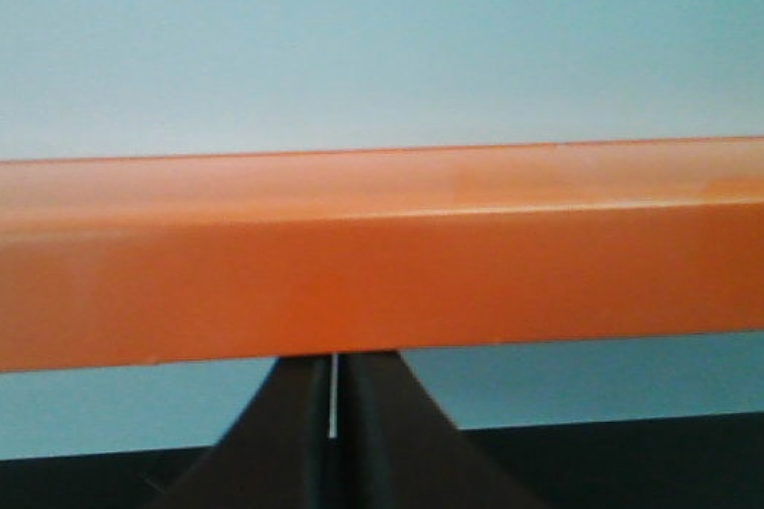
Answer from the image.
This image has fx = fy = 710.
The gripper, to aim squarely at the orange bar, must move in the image up.
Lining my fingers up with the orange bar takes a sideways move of 0.2 centimeters right.
